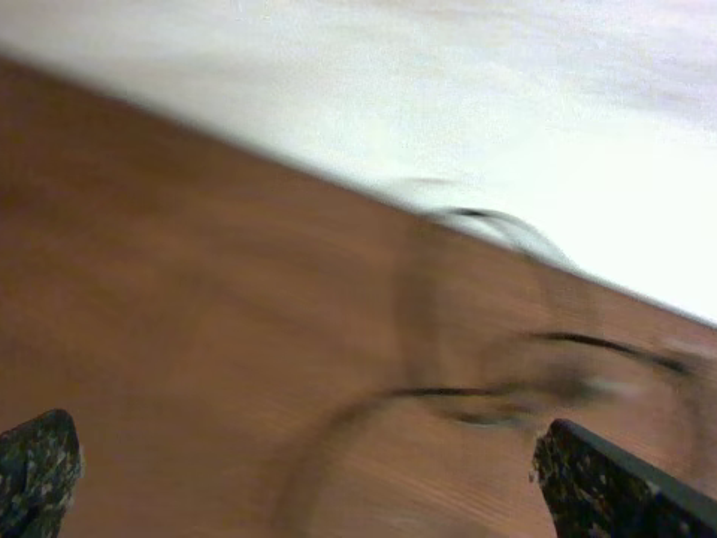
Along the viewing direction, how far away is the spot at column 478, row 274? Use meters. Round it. approx. 0.29 meters
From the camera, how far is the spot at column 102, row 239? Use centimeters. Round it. approx. 26 centimeters
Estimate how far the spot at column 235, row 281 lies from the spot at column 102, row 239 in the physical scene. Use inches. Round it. approx. 3 inches
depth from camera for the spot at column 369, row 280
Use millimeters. approx. 276 millimeters
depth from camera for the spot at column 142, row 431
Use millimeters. approx. 227 millimeters
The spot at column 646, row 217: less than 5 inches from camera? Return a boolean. false
